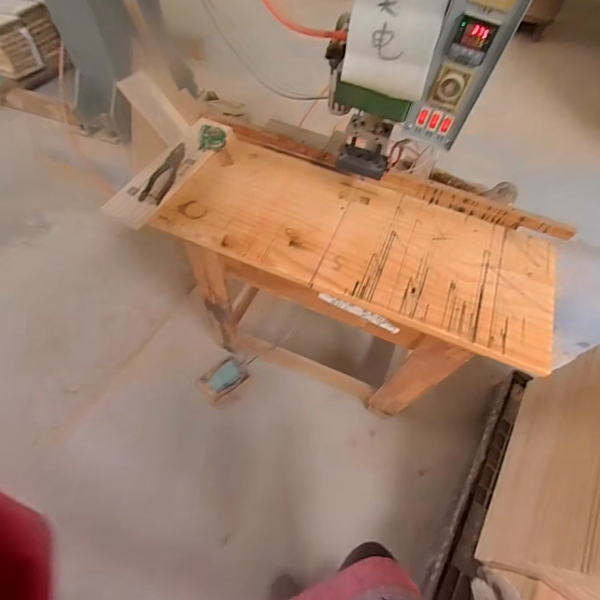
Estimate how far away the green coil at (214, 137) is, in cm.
80.5
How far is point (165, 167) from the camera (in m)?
0.76
